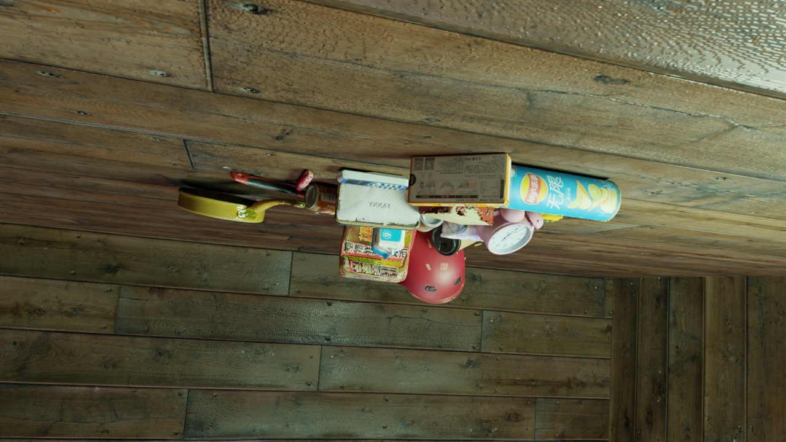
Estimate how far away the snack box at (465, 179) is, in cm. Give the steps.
Edge pixels: (408, 180), (510, 181)
True span across the view ≈ 15.2 cm
Span in pixels = √((510 - 408)² + (181 - 180)²) = 102 px
Focal length ≈ 560 px
Distance from the camera = focal length × true span / span in pixels = 560 × 15.2 / 102 = 83.5 cm
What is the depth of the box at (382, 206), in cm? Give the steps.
Edge pixels: (336, 204), (419, 212)
True span across the view ≈ 16.5 cm
Span in pixels = √((419 - 336)² + (212 - 204)²) = 83 px
Distance from the camera = focal length × true span / span in pixels = 560 × 16.5 / 83 = 111.3 cm
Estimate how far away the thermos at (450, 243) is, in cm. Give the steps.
Edge pixels: (430, 237), (477, 237)
True span across the view ≈ 11.9 cm
Span in pixels = 477 - 430 = 47 px
Distance from the camera = focal length × true span / span in pixels = 560 × 11.9 / 47 = 141.8 cm
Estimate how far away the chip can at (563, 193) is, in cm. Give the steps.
Edge pixels: (509, 185), (620, 203)
True span across the view ≈ 17.8 cm
Span in pixels = √((620 - 509)² + (203 - 185)²) = 112 px
Distance from the camera = focal length × true span / span in pixels = 560 × 17.8 / 112 = 89.0 cm
